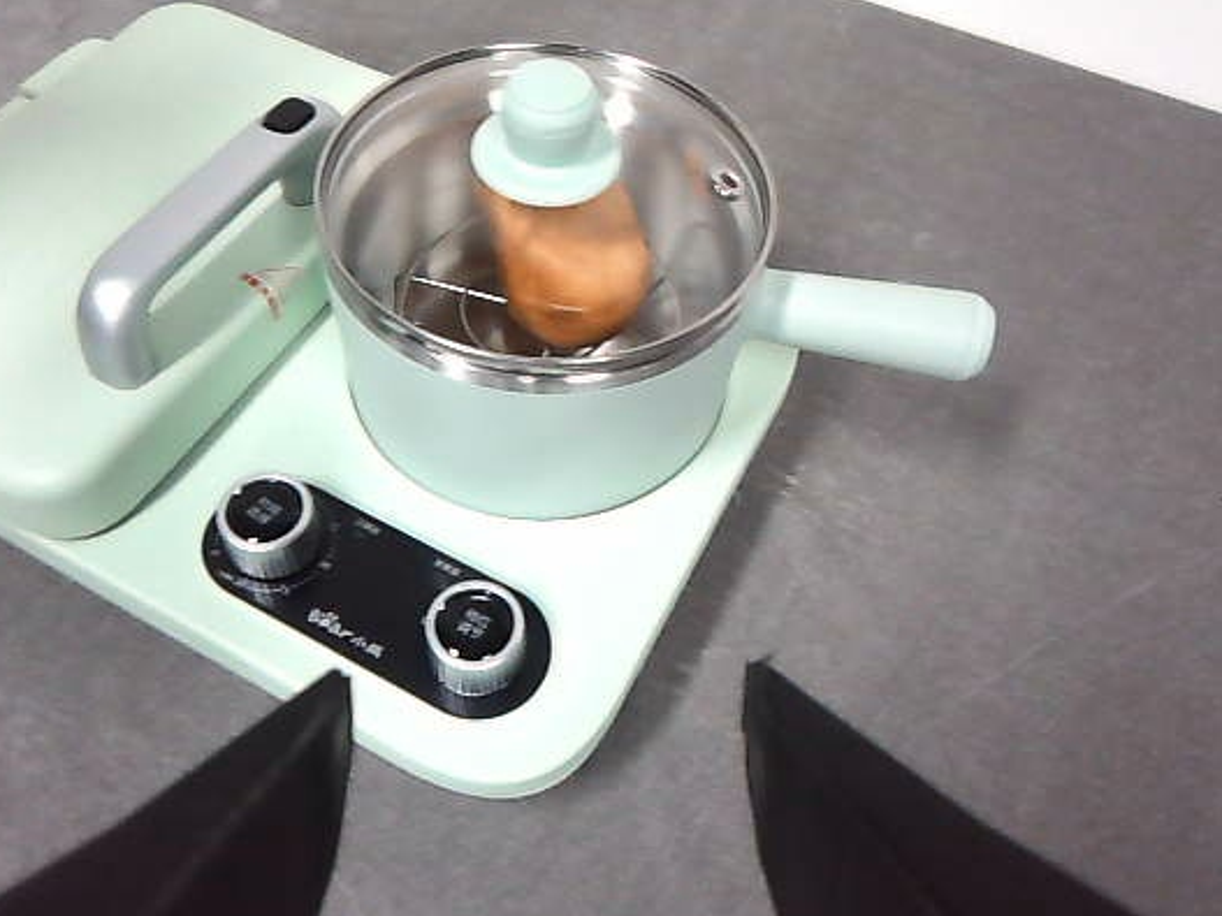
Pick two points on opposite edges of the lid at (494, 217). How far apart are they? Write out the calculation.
True span: about 15.2 cm
Edges: (321, 217), (773, 217)
Span in pixels = 773 - 321 = 452 px
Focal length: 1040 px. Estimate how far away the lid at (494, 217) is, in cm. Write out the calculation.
Distance = focal length * true span / span in pixels = 1040 * 15.2 / 452 = 35.0 cm
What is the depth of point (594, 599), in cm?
37.0
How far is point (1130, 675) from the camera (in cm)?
42.1
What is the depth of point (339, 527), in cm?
38.0
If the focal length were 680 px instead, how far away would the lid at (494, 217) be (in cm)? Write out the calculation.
Distance = focal length * true span / span in pixels = 680 * 15.2 / 452 = 22.9 cm
